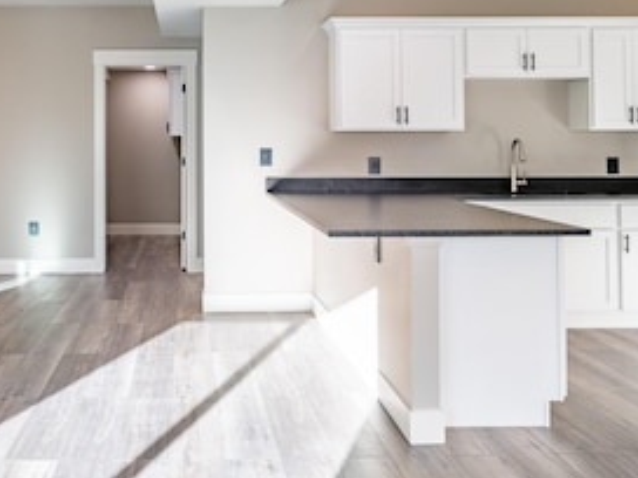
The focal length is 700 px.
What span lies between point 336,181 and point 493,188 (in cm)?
113

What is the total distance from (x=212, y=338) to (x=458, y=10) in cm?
293

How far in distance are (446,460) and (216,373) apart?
52.9 inches

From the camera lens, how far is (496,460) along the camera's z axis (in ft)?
9.40

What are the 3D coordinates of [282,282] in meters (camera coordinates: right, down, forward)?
(-0.30, 0.31, 5.23)

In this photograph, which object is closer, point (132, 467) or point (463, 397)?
point (132, 467)

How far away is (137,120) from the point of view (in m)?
9.33

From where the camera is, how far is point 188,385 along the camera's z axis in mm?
3503

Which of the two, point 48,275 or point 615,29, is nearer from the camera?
point 615,29

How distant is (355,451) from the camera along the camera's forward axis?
2.85 m

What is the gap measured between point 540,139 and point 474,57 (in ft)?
2.84

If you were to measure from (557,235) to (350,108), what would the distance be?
2247 mm

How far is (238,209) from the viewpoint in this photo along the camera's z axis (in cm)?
512

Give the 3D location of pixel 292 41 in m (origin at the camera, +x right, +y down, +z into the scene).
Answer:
(-0.22, -1.45, 5.06)

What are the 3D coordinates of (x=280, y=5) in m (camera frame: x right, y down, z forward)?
(-0.30, -1.69, 4.98)

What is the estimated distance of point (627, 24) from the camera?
16.8ft

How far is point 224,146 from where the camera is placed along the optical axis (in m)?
5.03

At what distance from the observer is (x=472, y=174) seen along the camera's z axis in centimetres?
537

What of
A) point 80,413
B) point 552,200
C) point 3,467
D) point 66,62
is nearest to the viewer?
point 3,467

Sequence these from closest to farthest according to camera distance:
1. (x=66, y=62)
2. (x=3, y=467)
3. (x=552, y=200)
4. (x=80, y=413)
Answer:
(x=3, y=467)
(x=80, y=413)
(x=552, y=200)
(x=66, y=62)

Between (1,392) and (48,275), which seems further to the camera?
(48,275)

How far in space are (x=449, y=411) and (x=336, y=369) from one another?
2.85ft

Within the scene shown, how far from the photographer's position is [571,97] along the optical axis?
5.38m
